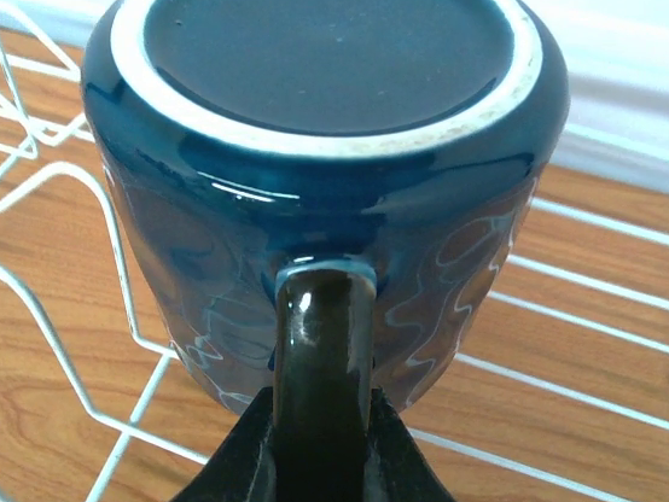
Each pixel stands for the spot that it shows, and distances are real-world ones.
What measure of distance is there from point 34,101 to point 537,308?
0.928ft

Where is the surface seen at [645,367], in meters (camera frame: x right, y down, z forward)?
(0.129, 0.048, 0.200)

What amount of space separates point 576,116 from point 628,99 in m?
0.02

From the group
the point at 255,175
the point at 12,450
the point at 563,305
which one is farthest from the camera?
the point at 563,305

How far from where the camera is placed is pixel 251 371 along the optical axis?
0.354 ft

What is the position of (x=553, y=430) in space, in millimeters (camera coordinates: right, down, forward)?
(84, 68, 182)

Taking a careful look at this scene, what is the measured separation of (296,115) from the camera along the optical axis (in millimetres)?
70

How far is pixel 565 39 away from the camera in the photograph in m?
0.21

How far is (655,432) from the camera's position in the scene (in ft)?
0.61

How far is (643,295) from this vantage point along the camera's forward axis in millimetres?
216

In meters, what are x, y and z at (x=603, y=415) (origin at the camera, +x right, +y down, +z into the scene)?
(0.105, 0.064, 0.187)

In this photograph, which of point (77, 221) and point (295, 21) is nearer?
point (295, 21)

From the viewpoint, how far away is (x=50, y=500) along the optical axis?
0.15 m

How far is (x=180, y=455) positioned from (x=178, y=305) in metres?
0.09

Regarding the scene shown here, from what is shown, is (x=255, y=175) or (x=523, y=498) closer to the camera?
(x=255, y=175)

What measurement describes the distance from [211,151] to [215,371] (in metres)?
0.07

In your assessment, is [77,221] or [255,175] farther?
[77,221]

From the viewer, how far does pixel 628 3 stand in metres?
0.20

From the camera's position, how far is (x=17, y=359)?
179 mm

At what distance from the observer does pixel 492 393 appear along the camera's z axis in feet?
0.62

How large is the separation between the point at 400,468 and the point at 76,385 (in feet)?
0.51

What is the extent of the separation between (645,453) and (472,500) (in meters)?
0.07

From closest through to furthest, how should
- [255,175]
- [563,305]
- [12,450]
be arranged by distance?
[255,175] → [12,450] → [563,305]
